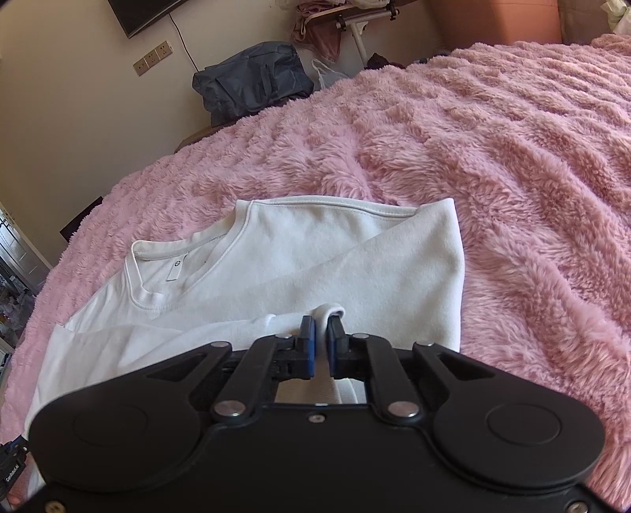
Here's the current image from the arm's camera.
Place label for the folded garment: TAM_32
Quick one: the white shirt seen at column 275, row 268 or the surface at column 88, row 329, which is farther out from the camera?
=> surface at column 88, row 329
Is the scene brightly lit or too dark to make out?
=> Brightly lit
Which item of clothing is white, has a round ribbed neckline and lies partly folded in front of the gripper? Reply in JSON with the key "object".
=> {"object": "shirt"}
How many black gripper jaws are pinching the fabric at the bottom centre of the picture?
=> Two gripper jaws are pinching the fabric.
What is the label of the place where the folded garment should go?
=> The folded garment should go to TAM_32.
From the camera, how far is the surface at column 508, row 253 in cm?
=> 15.9
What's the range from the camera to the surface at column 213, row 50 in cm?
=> 119.4
